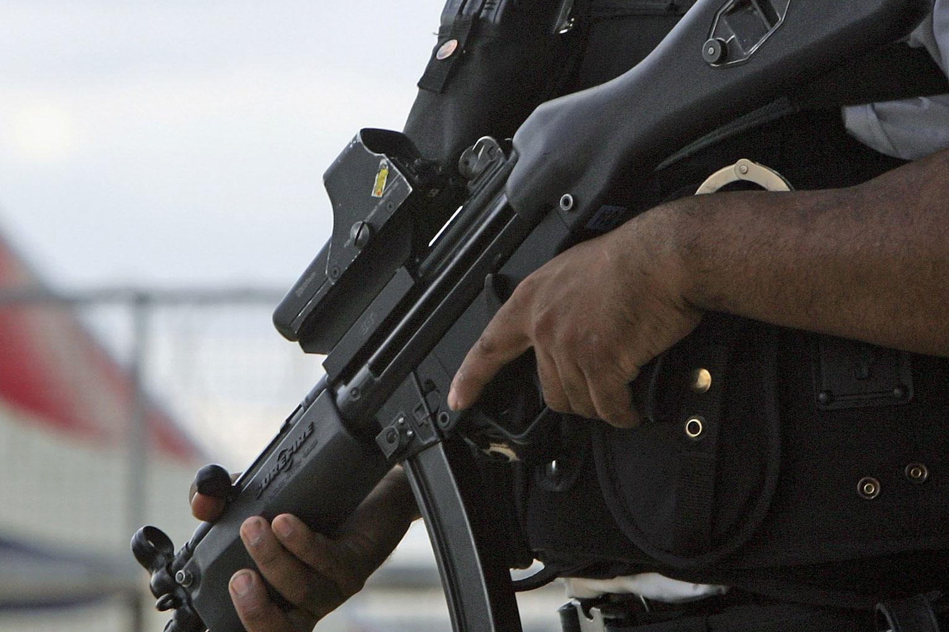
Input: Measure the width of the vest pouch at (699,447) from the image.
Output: 0.4 feet
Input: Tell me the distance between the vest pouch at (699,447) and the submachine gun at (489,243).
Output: 0.7 feet
